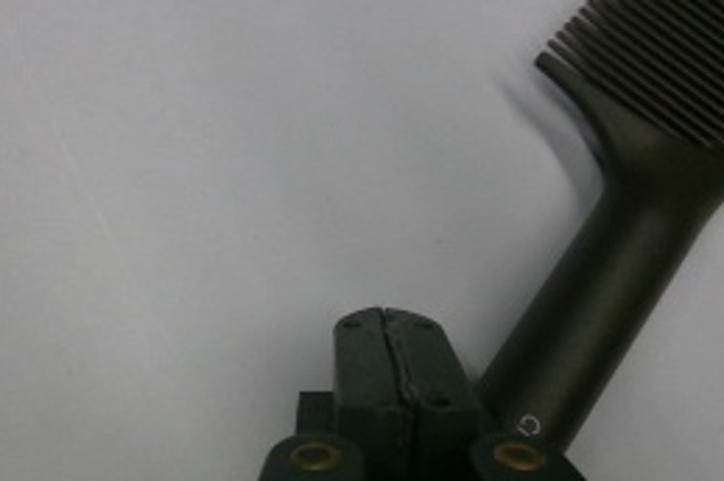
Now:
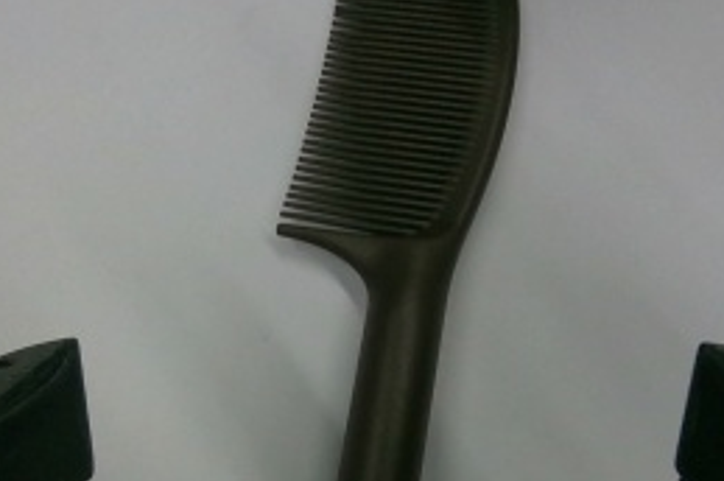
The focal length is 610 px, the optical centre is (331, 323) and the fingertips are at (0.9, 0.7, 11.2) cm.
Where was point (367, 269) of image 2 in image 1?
[617, 157]
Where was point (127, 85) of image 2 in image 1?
out of view
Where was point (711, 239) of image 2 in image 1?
out of view
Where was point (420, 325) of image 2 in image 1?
[658, 249]
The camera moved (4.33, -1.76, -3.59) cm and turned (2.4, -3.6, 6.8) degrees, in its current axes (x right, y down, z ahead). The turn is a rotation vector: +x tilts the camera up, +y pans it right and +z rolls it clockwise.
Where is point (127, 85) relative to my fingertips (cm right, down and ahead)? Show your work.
Same point in image 1: out of view, so can't triangulate
Depth ≈ 17.0 cm
Right of the camera = (x - centre x) × depth / focal length = (127 - 331) × 17.0 / 610 = -5.7 cm
Down from the camera = (y - centre y) × depth / focal length = (85 - 323) × 17.0 / 610 = -6.6 cm
Offset = (right, down, depth) - fingertips = (-5.7, -6.6, 17.0) - (0.9, 0.7, 11.2) = (-6.6, -7.3, 5.8) cm
Between the fingers? no
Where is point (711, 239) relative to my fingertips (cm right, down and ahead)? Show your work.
Same point in image 1: out of view, so can't triangulate
Depth ≈ 16.0 cm
Right of the camera = (x - centre x) × depth / focal length = (711 - 331) × 16.0 / 610 = 10.0 cm
Down from the camera = (y - centre y) × depth / focal length = (239 - 323) × 16.0 / 610 = -2.2 cm
Offset = (right, down, depth) - fingertips = (10.0, -2.2, 16.0) - (0.9, 0.7, 11.2) = (9.1, -2.9, 4.8) cm
Between the fingers? no
